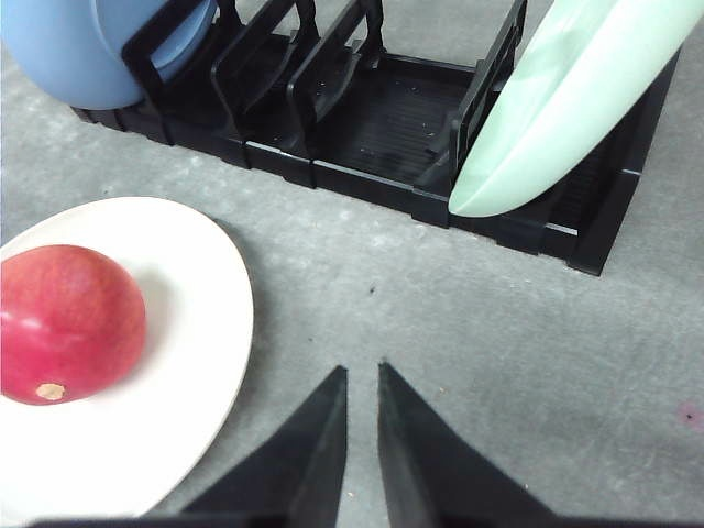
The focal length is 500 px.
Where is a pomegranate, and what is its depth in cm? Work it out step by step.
Position in the image: (72, 314)
Endpoints: (73, 245), (73, 399)
Apparent span = 399 - 245 = 154 px
Real span ~ 7.2 cm
Depth = focal length * real span / apparent span = 500 * 7.2 / 154 = 23.4 cm
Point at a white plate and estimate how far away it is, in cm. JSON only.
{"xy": [103, 455], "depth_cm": 25.4}
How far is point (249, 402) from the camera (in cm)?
25.8
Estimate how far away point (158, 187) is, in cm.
35.0
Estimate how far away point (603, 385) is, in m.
0.230
